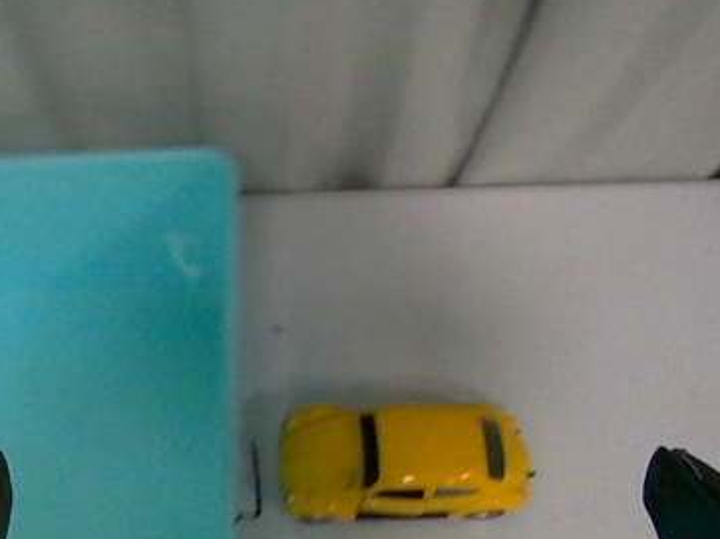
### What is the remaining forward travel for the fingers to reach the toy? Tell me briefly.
Roughly 15.6 cm ahead of the tips.

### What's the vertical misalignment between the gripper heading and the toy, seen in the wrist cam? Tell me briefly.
Target offset 14.4 cm down.

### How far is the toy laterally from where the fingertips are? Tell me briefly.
5.4 cm right, more or less.

